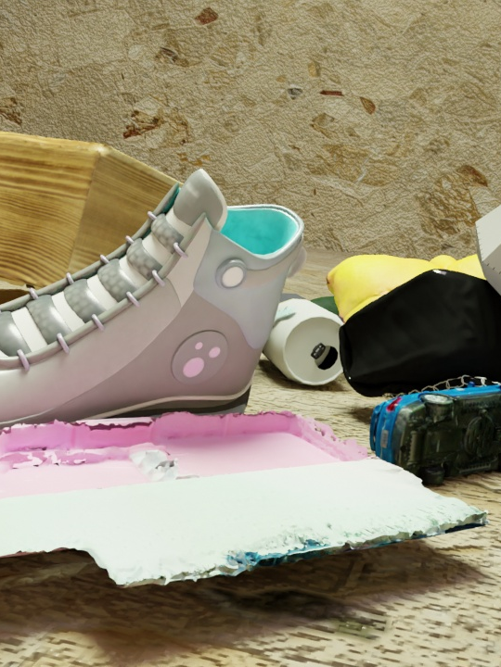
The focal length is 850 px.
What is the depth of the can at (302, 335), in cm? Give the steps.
Edges: (302, 298), (302, 384)
Actual size: about 7.4 cm
Size in pixels = 384 - 298 = 86 px
Distance = focal length * actual size / size in pixels = 850 * 7.4 / 86 = 73.1 cm
